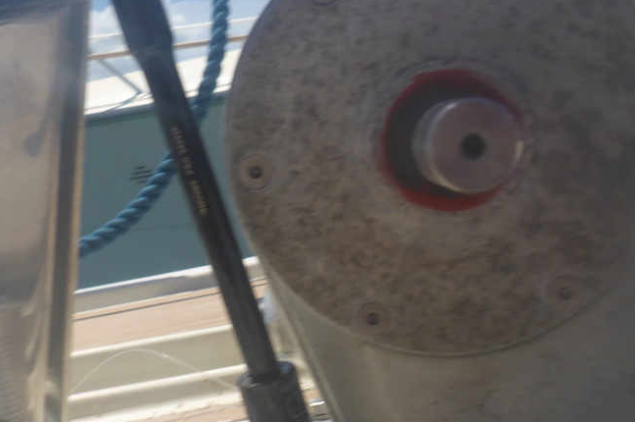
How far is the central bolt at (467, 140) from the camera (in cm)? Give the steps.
Endpoints: (411, 146), (523, 146)
True size ≈ 3.5 cm
Size in the image = 523 - 411 = 112 px
Focal length ≈ 850 px
Distance = focal length * true size / size in the image = 850 * 3.5 / 112 = 26.6 cm
